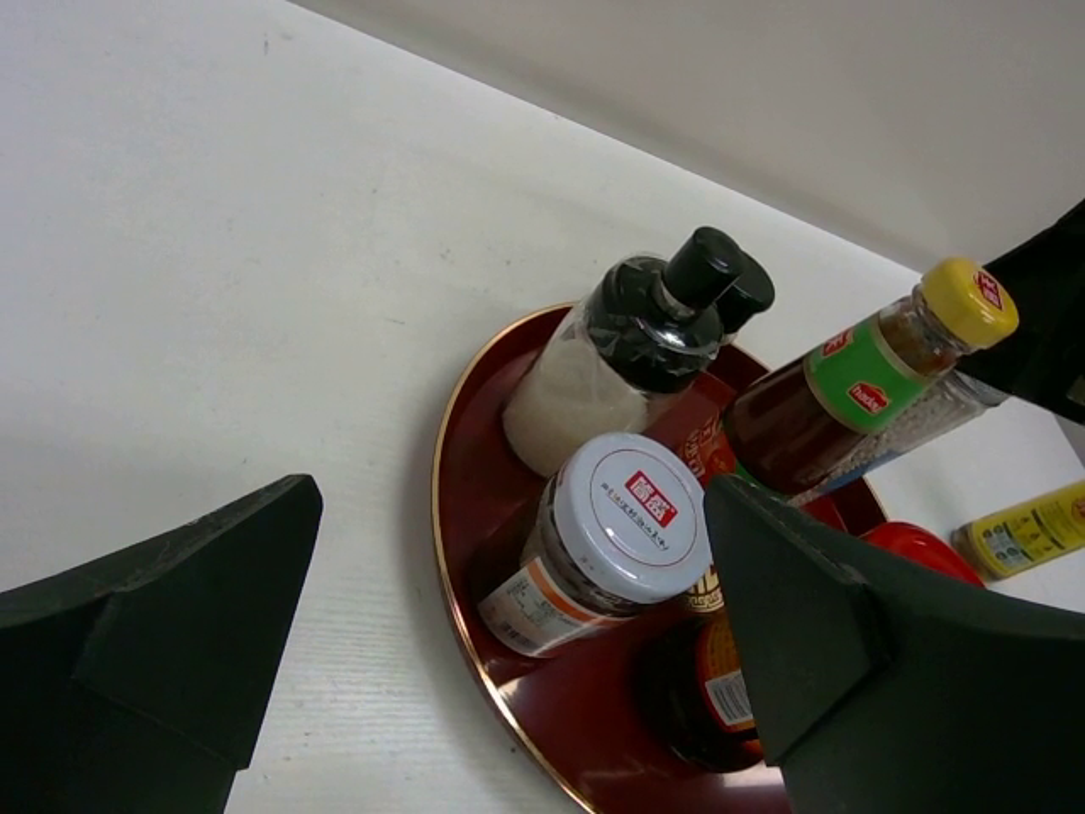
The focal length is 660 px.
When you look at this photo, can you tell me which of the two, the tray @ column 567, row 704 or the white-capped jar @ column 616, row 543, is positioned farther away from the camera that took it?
The tray.
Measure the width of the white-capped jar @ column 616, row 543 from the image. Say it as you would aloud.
Fifty millimetres.
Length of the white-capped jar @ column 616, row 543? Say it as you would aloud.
One hundred three millimetres.
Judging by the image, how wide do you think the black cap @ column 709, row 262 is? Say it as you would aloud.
Thirty-one millimetres.
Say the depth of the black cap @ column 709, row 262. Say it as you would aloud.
Two hundred forty-six millimetres.
